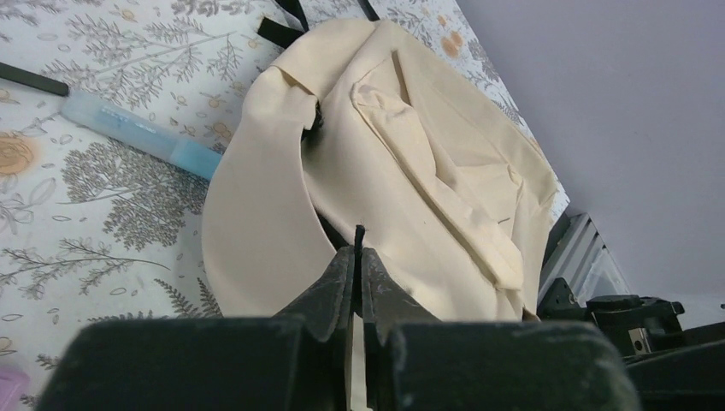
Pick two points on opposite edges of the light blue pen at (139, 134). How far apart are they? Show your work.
Real size: about 2.2 cm
Edges: (134, 147), (146, 120)
Size in pixels = sqrt((146 - 134)^2 + (147 - 120)^2) = 30 px
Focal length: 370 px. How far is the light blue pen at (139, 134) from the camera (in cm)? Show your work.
Depth = focal length * real size / size in pixels = 370 * 2.2 / 30 = 27.1 cm
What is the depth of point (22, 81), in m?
0.238
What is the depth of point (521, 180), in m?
0.430
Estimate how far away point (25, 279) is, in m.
0.217
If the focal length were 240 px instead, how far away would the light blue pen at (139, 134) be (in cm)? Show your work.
Depth = focal length * real size / size in pixels = 240 * 2.2 / 30 = 17.6 cm
